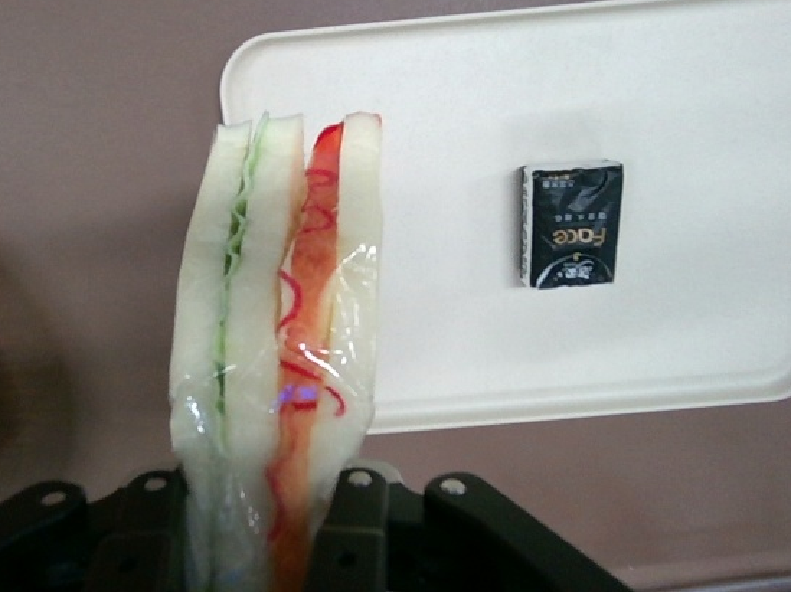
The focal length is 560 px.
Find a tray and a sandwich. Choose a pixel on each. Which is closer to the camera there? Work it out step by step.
Tray: pixel (680, 90), depth: about 33.4 cm
Sandwich: pixel (280, 333), depth: about 13.3 cm
Depths: 13.3 < 33.4
Closer: sandwich
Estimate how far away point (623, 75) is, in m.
0.33
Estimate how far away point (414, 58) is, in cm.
33.1
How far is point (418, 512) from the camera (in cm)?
11.1
